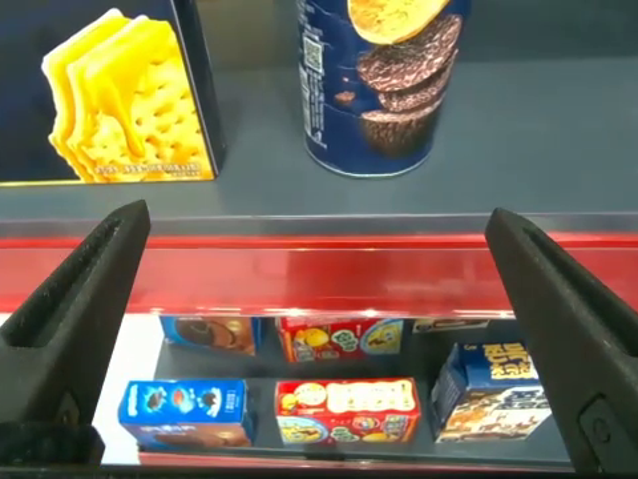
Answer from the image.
<question>Camera-to-blue can at x=382, y=87 range?</question>
<answer>17.4 centimetres</answer>
<question>Answer this for the image: the cracker box at x=57, y=92 closer to the camera than the surface at x=606, y=254? (yes/no)</question>
<answer>yes</answer>
<question>Is it the case that the surface at x=77, y=200 is closer to the camera than the surface at x=606, y=406? (yes/no)</question>
<answer>no</answer>
<question>What's the range from the camera to the surface at x=116, y=284?</question>
<answer>10.0 centimetres</answer>
<question>Of the two, the surface at x=335, y=457 and the surface at x=185, y=170, which one is farther back?</question>
<answer>the surface at x=335, y=457</answer>
